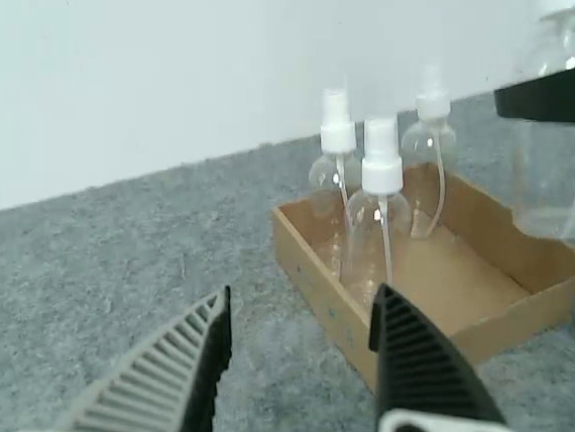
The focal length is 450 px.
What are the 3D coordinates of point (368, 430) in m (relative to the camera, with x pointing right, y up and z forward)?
(0.042, -0.111, 0.237)

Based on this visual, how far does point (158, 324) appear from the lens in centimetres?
28.9

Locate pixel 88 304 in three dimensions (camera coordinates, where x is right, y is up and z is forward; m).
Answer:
(-0.135, -0.060, 0.306)

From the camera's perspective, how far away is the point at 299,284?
30.0 cm

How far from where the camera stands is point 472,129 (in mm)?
478

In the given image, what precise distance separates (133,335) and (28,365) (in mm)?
62

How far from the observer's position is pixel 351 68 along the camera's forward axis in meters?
0.491

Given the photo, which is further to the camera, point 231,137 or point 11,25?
point 231,137

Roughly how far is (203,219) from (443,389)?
0.302 m

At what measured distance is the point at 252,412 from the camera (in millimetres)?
244

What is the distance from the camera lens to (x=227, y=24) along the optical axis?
422mm

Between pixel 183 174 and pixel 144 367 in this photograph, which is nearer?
pixel 144 367

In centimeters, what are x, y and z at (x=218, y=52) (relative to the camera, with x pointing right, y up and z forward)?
(-6.5, 15.3, 43.0)

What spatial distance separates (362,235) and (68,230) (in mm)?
245

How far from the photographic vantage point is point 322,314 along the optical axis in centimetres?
27.8

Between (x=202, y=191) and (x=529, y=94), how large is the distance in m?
0.289

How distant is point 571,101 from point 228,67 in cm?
34.2

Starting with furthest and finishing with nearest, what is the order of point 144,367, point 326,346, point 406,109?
1. point 406,109
2. point 326,346
3. point 144,367

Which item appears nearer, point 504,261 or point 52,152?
point 504,261

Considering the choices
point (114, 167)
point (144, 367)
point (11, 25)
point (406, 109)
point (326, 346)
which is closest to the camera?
point (144, 367)

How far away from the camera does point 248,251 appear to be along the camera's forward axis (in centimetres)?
33.8

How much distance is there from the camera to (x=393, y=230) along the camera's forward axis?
9.93 inches

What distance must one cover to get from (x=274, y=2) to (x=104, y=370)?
346 mm
